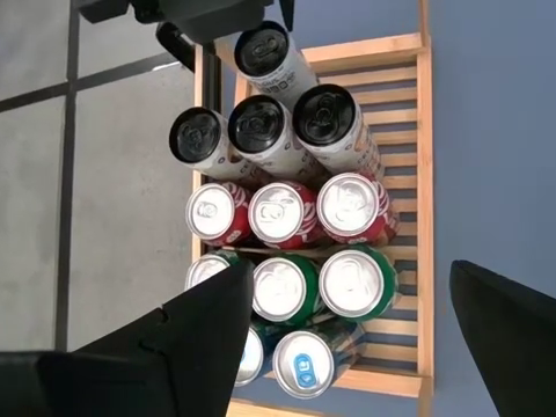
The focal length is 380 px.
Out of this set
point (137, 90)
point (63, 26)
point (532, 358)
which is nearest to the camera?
point (532, 358)

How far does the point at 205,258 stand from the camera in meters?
0.35

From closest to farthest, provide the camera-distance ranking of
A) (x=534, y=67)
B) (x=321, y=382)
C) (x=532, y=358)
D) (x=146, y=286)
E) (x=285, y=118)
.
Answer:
(x=532, y=358) → (x=321, y=382) → (x=285, y=118) → (x=534, y=67) → (x=146, y=286)

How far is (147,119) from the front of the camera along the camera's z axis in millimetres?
1548

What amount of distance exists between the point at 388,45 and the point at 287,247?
260mm

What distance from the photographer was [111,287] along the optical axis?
147.2cm

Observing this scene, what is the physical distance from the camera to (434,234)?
39.1 centimetres

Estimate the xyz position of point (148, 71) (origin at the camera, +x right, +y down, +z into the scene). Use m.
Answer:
(-0.521, -0.560, 1.591)

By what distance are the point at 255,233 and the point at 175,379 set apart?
0.28 meters

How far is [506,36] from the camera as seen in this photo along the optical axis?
1.311ft

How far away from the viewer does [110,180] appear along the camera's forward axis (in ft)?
5.16

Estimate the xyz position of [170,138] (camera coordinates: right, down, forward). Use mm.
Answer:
(-99, -65, 363)

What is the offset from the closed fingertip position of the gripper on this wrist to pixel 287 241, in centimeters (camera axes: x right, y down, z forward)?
(-1.2, 0.9, 22.6)

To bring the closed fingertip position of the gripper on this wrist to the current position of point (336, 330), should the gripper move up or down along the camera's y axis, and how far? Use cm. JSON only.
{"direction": "down", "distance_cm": 8.7}

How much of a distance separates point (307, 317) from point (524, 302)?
0.27 meters

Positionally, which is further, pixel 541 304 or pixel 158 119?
pixel 158 119

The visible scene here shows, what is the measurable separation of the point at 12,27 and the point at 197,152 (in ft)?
7.43

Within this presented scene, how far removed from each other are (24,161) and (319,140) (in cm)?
191.0

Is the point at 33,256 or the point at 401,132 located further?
the point at 33,256

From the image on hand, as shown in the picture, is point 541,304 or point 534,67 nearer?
point 541,304

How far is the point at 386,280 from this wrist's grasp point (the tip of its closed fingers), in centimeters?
20.0

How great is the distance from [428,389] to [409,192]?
202 millimetres

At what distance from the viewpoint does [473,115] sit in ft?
1.31

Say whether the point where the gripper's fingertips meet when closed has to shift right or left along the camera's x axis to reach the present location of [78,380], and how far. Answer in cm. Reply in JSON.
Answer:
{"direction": "left", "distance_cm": 4.3}

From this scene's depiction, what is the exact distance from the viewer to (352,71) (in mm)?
455

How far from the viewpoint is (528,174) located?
36.4cm

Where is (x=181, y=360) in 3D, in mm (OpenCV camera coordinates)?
(-16, 26, 65)
